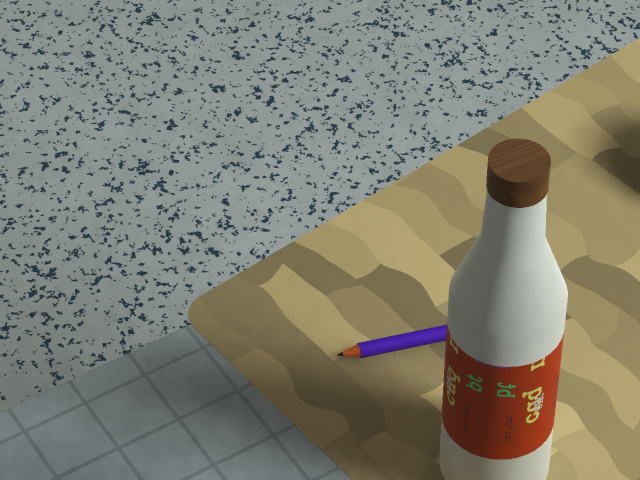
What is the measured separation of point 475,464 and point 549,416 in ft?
0.157

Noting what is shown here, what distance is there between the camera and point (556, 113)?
1.470 meters

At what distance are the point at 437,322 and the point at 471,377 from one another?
16.1cm

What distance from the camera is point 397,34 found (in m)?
2.706

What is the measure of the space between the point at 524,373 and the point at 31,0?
166.7cm

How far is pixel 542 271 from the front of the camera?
1148 mm

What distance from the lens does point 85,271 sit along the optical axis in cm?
244.9

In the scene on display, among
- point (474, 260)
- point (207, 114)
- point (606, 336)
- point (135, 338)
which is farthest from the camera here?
point (207, 114)

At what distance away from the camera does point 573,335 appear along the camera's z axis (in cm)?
134.2

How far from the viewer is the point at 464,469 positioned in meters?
1.245

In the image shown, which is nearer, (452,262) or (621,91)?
(452,262)

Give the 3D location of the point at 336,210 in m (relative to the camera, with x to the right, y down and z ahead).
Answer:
(0.018, -0.032, 2.510)

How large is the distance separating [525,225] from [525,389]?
107 millimetres

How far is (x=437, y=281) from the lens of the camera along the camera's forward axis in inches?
53.98

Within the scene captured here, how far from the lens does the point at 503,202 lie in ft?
3.653

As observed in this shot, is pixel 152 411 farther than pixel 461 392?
Yes

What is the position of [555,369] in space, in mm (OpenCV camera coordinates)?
(121, 66, 1198)
